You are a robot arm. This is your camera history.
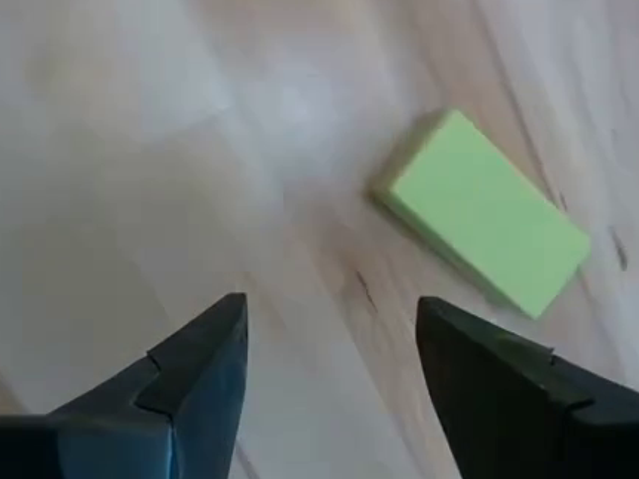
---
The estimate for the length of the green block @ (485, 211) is 2.6 inches.
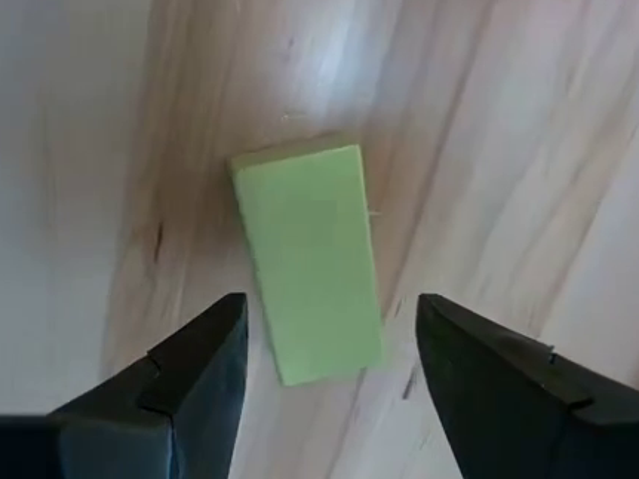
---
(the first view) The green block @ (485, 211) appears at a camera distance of 5.4 inches.
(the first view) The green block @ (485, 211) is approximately 1.3 inches in width.
